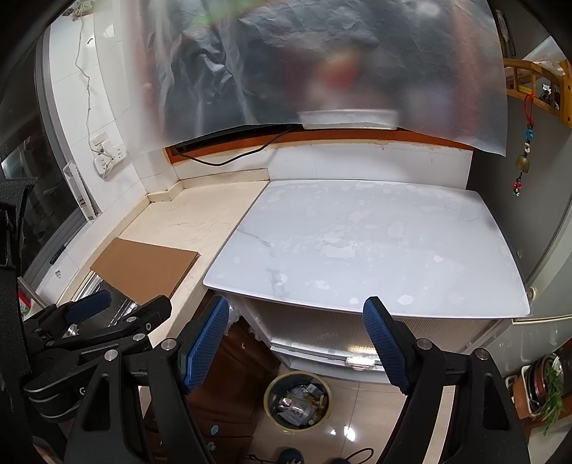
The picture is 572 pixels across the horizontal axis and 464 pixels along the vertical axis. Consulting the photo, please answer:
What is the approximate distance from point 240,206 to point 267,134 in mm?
228

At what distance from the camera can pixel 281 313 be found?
1.601ft

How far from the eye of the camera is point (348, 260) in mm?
409

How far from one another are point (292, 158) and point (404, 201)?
338mm

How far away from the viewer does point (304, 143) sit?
577mm

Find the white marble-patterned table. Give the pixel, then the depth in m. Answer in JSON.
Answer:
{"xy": [375, 250], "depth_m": 0.413}

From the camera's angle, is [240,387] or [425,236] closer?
[425,236]

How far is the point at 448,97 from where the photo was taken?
0.302 meters

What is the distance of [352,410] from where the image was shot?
2.440 feet

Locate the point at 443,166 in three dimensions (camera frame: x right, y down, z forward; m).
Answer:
(0.415, -0.218, 0.486)

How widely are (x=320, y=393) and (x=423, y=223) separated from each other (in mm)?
753

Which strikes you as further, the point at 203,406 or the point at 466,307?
the point at 203,406

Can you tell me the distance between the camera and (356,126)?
1.573 feet

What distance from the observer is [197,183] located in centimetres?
78.5

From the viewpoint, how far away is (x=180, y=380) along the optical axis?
67mm

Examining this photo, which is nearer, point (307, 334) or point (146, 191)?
point (307, 334)

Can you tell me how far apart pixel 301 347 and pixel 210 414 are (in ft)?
1.131

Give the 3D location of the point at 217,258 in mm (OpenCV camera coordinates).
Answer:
(-168, 30, 467)
